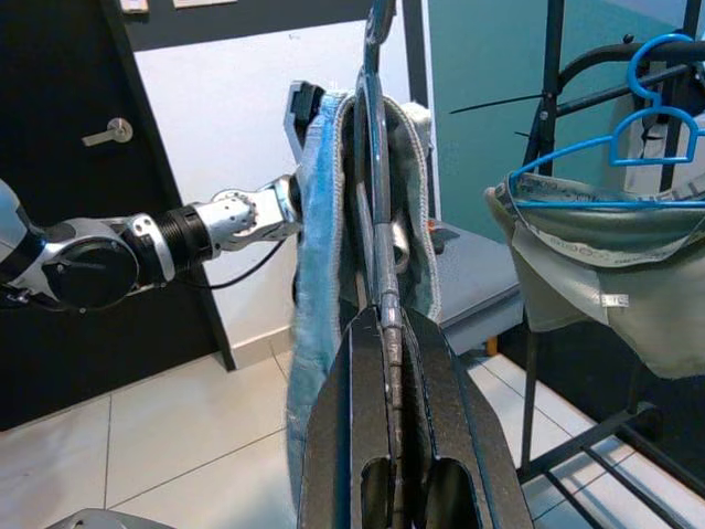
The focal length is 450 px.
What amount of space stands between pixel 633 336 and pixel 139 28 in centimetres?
122.8

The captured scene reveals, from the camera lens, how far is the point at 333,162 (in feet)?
0.463

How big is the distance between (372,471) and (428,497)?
11 mm

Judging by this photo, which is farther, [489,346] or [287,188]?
[489,346]

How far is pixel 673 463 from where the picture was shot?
3.071ft

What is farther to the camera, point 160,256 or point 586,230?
point 586,230

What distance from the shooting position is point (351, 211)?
0.466 feet

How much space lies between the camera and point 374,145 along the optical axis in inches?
4.96

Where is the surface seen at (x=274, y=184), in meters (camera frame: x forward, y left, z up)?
(0.439, 0.077, 0.078)

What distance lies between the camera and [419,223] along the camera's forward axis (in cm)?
16.3

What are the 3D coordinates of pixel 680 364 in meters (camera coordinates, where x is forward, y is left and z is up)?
(0.483, -0.355, -0.109)

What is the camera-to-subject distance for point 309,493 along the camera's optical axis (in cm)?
6.2

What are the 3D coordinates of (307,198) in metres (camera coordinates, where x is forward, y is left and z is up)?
(0.155, 0.016, 0.023)

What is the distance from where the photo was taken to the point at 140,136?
1208 mm

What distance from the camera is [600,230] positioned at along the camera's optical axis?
0.513 metres

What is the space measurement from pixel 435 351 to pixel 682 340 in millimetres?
524

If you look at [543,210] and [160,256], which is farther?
[543,210]

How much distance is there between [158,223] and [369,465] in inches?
14.45

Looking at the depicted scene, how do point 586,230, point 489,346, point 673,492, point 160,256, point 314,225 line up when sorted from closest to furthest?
point 314,225 < point 160,256 < point 586,230 < point 673,492 < point 489,346

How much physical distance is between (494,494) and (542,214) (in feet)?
1.746

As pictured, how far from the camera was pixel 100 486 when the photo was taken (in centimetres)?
116.5

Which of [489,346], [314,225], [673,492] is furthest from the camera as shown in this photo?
[489,346]
